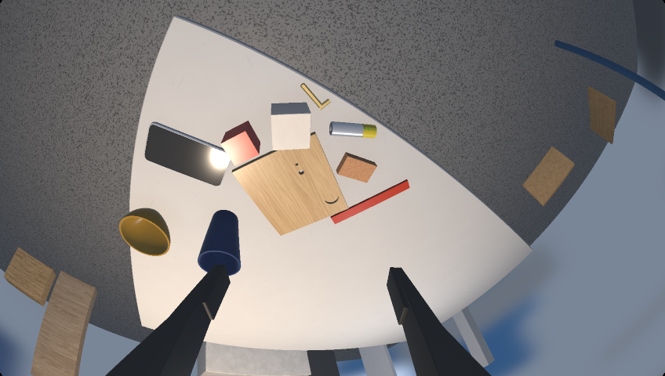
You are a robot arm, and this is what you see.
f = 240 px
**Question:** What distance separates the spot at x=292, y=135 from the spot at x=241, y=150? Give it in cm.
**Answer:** 7.4

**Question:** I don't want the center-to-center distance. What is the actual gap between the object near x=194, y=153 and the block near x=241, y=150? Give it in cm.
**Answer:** 0.9

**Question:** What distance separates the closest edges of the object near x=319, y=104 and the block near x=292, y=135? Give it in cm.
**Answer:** 0.8

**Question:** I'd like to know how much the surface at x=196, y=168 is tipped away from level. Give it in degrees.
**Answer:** 0

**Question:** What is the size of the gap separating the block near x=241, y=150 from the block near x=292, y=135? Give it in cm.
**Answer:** 2.1

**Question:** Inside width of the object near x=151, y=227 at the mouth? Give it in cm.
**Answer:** 10.1

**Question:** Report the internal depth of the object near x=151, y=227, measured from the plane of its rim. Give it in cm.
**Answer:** 5.4

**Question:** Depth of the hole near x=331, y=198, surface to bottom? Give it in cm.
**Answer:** 0.5

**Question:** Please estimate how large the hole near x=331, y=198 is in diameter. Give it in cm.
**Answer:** 2.6

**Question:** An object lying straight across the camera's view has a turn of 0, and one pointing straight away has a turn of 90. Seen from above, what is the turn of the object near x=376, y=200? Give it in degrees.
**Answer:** 24

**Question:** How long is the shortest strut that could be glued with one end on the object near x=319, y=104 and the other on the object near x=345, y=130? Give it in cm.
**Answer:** 2.3

